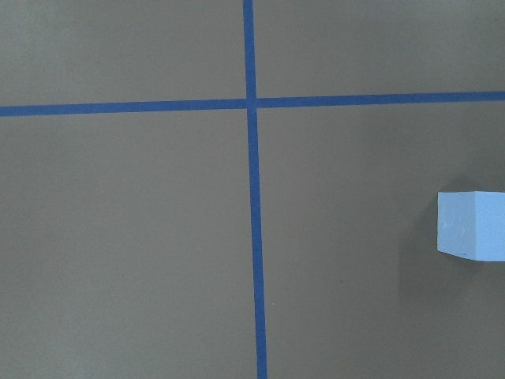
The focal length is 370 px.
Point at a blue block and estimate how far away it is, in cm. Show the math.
Pixel: (470, 216)
Edge pixels: (471, 192), (471, 258)
Apparent span = 258 - 192 = 66 px
Real span ≈ 6.0 cm
Depth = focal length * real span / apparent span = 370 * 6.0 / 66 = 33.6 cm
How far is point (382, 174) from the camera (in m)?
0.388
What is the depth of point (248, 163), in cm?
38.7
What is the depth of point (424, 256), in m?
0.390
